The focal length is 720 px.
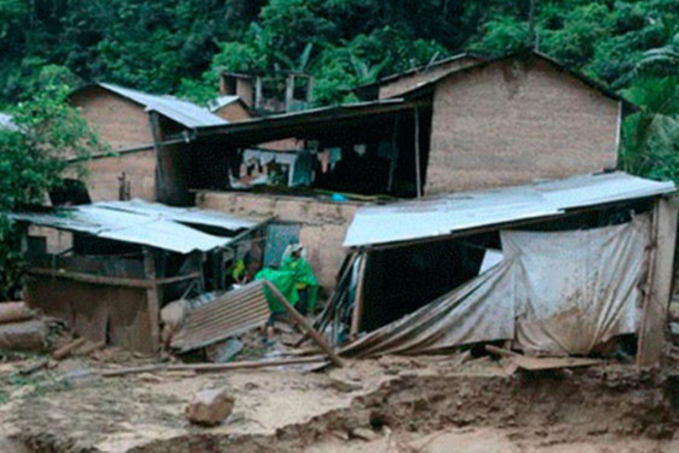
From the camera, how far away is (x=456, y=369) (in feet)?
31.2

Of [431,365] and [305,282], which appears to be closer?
[431,365]

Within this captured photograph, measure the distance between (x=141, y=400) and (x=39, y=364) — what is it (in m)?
2.13

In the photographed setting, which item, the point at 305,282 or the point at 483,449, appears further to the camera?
the point at 305,282

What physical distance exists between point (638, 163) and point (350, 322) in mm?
9265

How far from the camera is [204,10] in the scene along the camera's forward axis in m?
37.7

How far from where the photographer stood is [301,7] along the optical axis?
32.9 metres

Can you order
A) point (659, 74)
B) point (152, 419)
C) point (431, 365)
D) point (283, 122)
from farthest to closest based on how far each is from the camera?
point (659, 74)
point (283, 122)
point (431, 365)
point (152, 419)

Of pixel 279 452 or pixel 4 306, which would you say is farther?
pixel 4 306

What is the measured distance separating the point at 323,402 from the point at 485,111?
7272mm

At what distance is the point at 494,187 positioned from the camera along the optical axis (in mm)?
13883

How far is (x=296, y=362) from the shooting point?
9.72 meters

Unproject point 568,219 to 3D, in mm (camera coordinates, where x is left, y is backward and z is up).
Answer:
(-3452, -10836, 99)

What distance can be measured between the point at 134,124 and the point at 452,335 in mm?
10097

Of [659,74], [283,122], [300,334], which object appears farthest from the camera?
[659,74]

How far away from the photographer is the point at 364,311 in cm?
1164

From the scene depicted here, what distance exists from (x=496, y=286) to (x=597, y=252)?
1.46 metres

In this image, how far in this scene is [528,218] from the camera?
31.6ft

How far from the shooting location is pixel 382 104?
45.6ft

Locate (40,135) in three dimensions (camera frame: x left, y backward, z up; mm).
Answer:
(4630, -11094, 1408)

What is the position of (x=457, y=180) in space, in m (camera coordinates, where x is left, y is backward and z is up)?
(-2.29, -13.93, 0.89)

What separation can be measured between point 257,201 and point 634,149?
29.3 ft

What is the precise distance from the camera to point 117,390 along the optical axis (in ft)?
28.8
